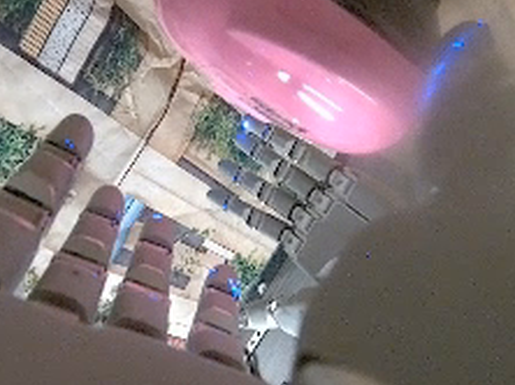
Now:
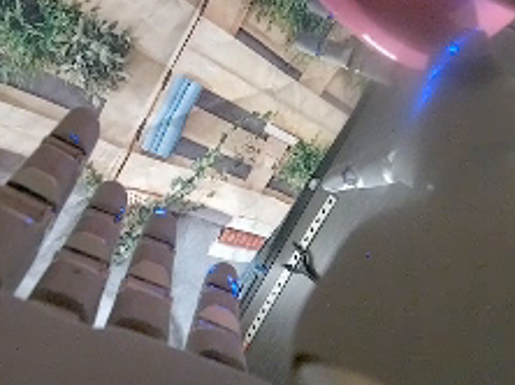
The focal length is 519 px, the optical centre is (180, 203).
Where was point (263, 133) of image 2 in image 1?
[201, 247]
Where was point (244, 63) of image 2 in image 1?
[185, 186]
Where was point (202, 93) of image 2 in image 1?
[145, 211]
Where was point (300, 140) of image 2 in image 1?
[237, 255]
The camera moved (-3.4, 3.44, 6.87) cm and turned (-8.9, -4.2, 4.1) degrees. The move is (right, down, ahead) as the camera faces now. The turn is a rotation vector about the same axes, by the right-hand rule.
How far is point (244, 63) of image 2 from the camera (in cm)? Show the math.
Same point in image 1: (185, 186)
Lens distortion: small, but non-square pixels can throw off triangulation
Depth ≈ 79.6 cm
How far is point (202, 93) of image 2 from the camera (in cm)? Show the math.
Same point in image 1: (145, 211)
Lens distortion: small, but non-square pixels can throw off triangulation
Depth ≈ 78.4 cm
